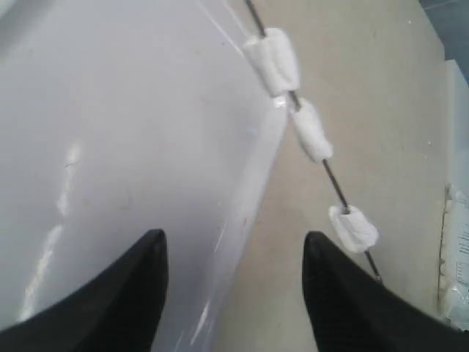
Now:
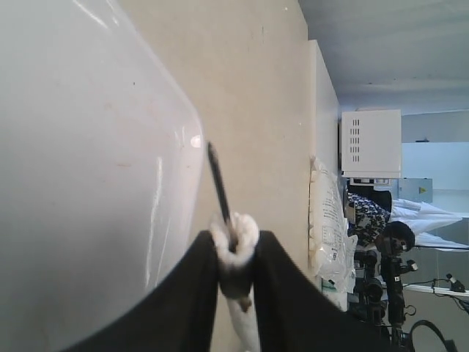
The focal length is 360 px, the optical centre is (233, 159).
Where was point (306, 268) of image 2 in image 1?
[433, 308]
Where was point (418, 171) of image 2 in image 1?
out of view
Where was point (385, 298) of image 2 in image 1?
out of view
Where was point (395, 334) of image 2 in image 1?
out of view
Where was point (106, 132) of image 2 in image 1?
[194, 76]
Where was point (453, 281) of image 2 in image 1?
out of view
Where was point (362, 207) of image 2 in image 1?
out of view
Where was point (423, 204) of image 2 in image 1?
out of view
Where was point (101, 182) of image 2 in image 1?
[186, 111]
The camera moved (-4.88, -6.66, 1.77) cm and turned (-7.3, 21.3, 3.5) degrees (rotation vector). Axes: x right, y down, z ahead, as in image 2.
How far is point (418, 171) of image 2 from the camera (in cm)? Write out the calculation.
Match in image 1: out of view, so can't triangulate
Depth: about 453.0 cm
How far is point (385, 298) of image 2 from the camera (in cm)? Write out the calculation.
Match in image 1: out of view, so can't triangulate
Depth: about 153.4 cm
